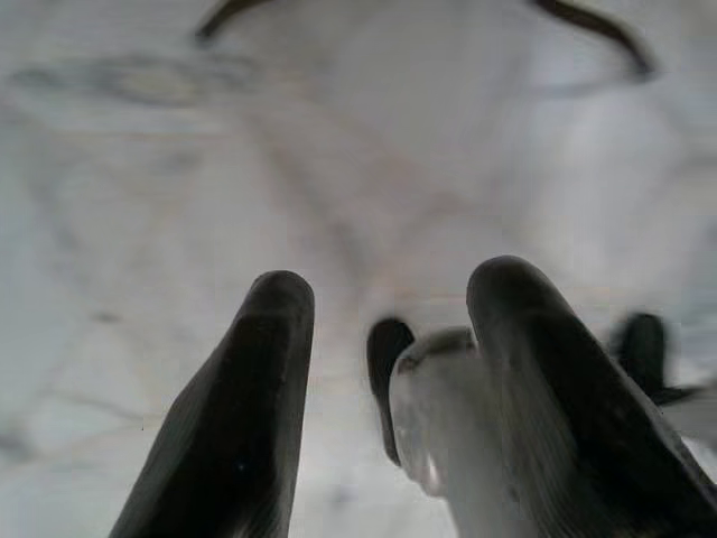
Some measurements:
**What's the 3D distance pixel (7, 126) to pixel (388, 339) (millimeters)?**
approx 671mm

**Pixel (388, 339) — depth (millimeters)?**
Depth: 544mm.

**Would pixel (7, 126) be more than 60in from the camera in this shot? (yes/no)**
no

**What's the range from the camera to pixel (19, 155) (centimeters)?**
69.2cm from the camera.

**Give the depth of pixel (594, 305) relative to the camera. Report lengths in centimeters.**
Around 58.1cm.

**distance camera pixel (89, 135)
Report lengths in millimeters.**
The depth is 684mm.

